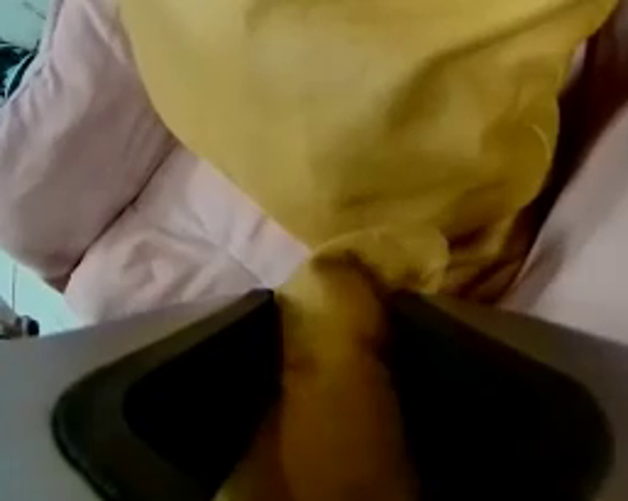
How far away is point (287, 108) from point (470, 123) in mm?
75

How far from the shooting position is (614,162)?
116mm

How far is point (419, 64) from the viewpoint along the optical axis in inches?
4.15

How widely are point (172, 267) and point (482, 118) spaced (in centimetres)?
35.7

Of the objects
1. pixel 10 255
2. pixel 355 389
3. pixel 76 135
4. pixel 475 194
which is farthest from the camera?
pixel 10 255

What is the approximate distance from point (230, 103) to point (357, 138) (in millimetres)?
74

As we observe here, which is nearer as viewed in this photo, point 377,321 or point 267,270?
point 377,321

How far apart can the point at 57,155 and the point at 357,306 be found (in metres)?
0.37

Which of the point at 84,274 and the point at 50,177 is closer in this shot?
the point at 50,177

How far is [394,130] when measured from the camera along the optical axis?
0.13 meters

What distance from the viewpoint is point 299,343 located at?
10.6cm

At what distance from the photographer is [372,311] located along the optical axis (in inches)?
4.05

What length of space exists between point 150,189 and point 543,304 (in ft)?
1.30

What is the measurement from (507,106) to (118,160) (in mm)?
377

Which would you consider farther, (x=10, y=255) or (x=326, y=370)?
(x=10, y=255)

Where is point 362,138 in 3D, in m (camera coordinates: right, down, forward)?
(0.019, -0.042, 0.134)

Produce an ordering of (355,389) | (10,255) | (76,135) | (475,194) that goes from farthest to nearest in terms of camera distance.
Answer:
(10,255), (76,135), (475,194), (355,389)

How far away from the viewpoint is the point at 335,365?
102 mm

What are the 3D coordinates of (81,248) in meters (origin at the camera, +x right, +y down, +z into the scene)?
(-0.263, 0.011, 0.399)

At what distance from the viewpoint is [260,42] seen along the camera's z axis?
0.422ft

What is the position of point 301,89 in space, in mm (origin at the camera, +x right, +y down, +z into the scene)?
(-5, -62, 134)

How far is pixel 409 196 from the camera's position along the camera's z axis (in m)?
0.15

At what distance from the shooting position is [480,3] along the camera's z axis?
0.09 metres
